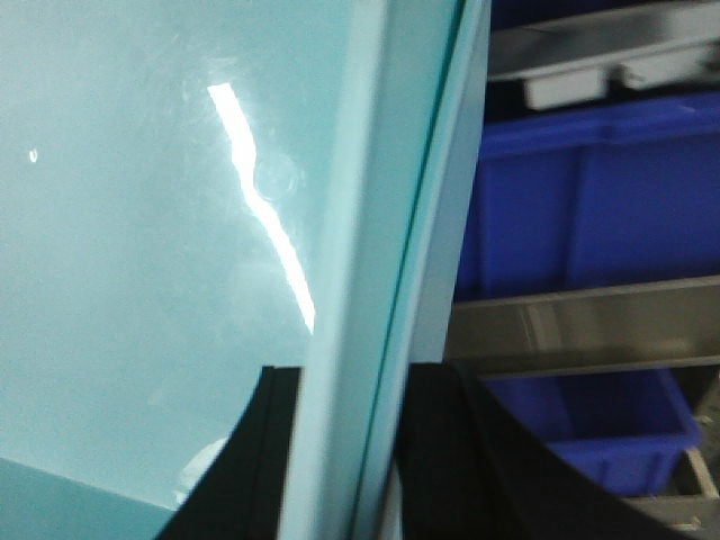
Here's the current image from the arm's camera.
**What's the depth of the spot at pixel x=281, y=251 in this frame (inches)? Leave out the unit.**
7.7

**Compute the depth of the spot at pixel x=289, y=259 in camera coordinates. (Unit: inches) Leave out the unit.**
7.7

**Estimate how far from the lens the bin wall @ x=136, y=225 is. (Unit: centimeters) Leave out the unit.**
20.9

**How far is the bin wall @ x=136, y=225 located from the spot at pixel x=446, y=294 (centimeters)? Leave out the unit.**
11.8

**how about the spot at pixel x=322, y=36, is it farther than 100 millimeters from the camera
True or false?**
True.

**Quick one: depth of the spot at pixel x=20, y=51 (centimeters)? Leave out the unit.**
20.8

